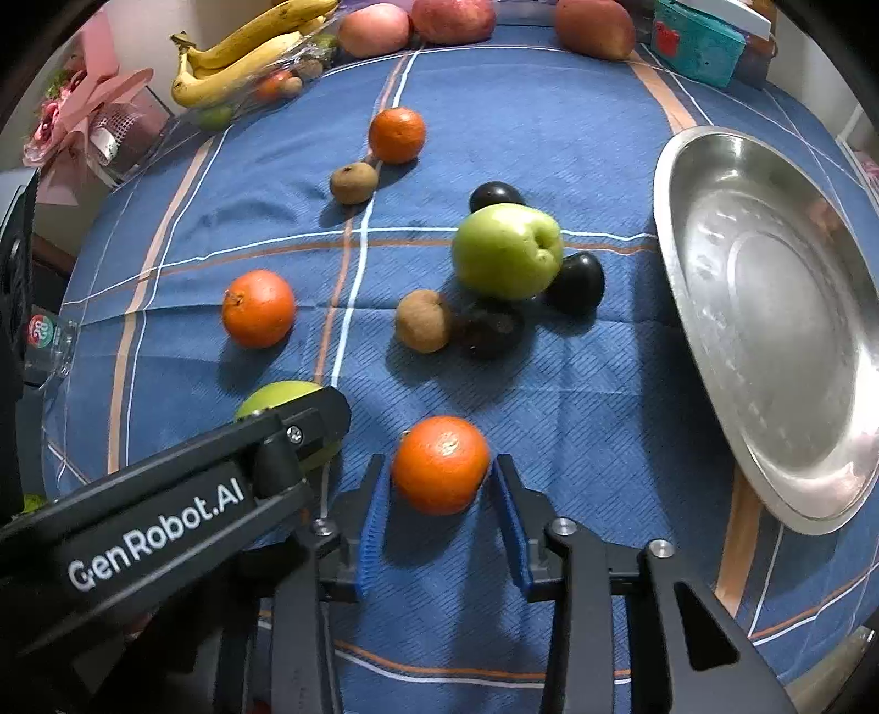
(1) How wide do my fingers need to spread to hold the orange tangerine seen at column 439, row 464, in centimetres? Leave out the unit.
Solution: 3.1
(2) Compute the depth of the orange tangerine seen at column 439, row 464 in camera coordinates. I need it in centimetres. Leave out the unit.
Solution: 10.5
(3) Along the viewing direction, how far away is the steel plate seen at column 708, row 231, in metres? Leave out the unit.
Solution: 0.128
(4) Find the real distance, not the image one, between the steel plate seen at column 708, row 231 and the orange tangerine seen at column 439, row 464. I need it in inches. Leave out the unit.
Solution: 7.3
